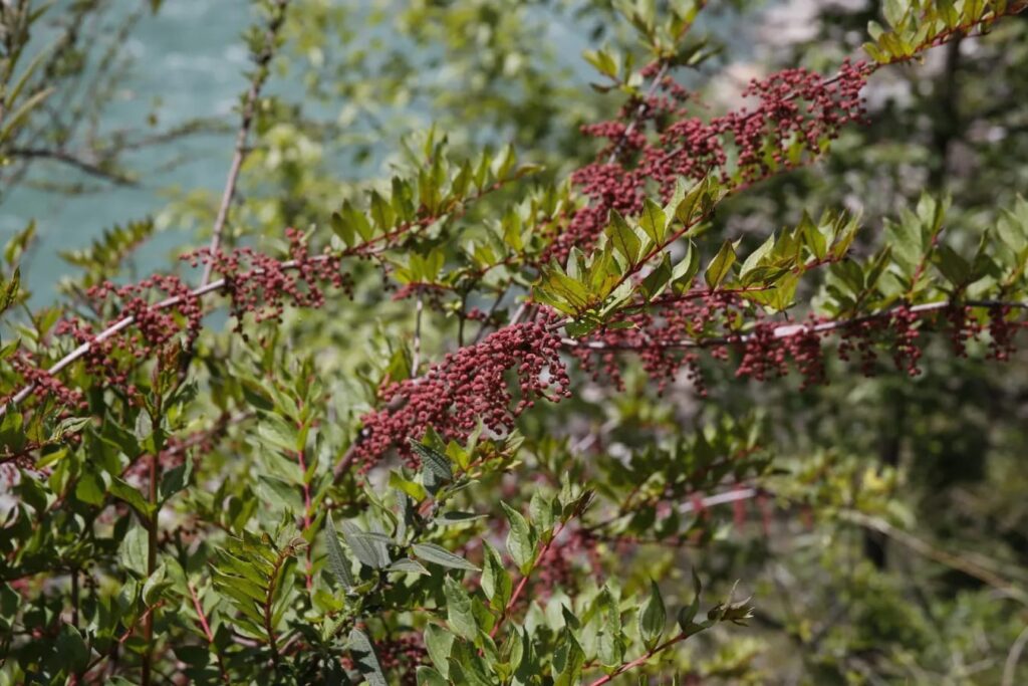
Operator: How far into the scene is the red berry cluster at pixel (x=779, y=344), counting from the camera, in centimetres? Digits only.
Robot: 85
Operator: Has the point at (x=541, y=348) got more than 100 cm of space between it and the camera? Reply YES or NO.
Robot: NO
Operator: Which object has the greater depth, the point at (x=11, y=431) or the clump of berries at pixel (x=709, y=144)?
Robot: clump of berries at pixel (x=709, y=144)
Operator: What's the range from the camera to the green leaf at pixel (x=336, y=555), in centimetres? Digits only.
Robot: 72
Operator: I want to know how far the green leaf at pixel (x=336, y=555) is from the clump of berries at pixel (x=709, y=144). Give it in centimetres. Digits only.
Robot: 32
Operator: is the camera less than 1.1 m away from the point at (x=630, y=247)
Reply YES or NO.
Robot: YES
